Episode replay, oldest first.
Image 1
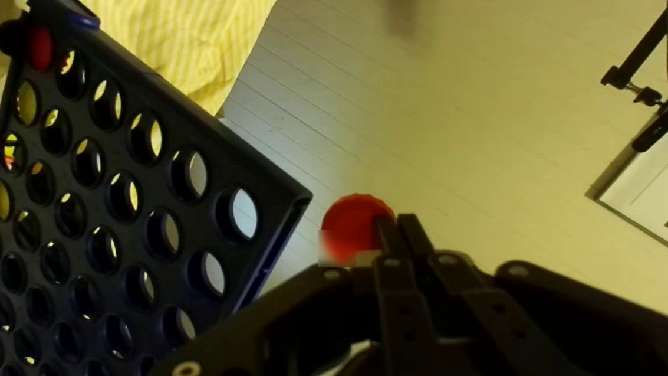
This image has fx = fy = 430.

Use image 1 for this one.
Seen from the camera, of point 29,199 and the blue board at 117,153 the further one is point 29,199.
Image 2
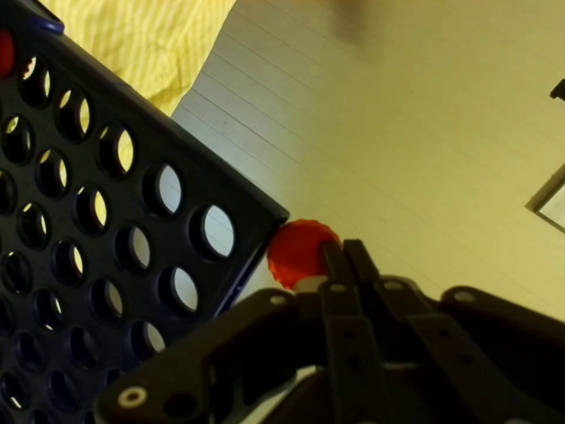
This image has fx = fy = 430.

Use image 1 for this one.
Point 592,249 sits 52.5 inches from the camera.
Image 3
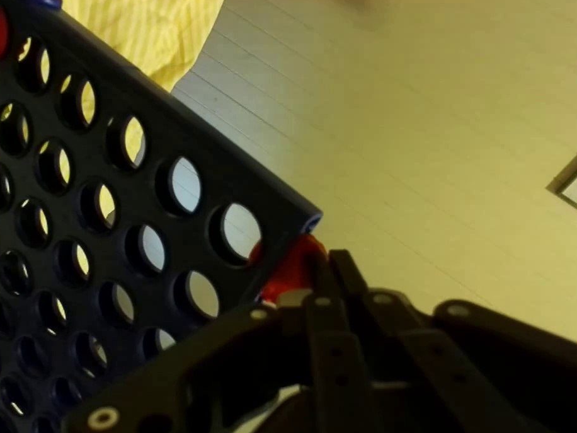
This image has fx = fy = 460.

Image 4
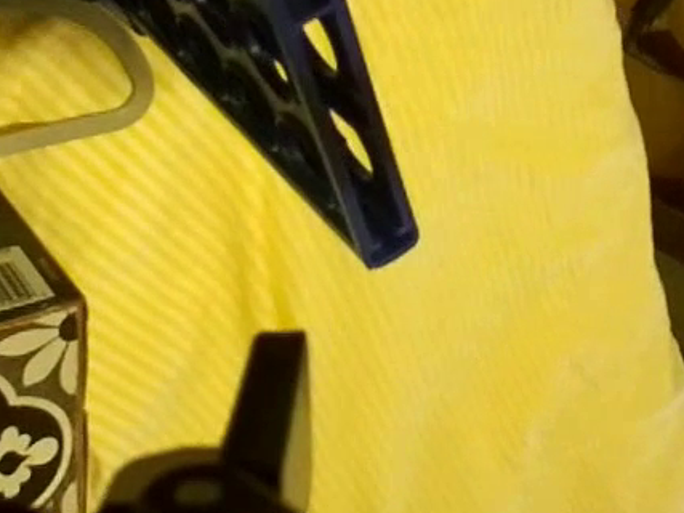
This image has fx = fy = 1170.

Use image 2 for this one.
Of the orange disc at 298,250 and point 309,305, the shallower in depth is point 309,305.
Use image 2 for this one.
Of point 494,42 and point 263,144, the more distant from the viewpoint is point 263,144.
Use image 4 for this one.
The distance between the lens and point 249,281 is 24.0 inches.
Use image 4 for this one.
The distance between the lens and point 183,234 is 22.4 inches.
